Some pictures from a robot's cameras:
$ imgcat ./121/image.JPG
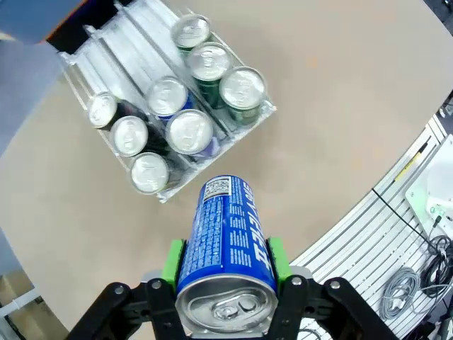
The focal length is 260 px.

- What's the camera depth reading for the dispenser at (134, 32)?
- about 429 mm
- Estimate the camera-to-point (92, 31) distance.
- about 420 mm
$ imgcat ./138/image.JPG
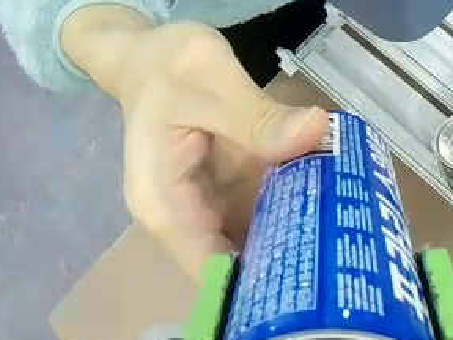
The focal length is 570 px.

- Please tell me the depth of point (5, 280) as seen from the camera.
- about 1805 mm
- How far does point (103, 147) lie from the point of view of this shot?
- about 1786 mm
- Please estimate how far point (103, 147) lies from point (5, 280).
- about 574 mm
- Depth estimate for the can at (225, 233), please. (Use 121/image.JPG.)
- about 125 mm
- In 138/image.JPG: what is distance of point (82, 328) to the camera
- about 677 mm
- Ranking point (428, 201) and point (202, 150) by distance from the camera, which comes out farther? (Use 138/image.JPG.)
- point (428, 201)
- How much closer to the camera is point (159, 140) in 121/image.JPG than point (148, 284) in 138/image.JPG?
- 304 mm
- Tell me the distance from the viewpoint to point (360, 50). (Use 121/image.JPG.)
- about 401 mm
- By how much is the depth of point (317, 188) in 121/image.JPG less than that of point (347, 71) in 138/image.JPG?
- 210 mm
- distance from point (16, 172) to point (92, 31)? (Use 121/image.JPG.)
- about 368 mm
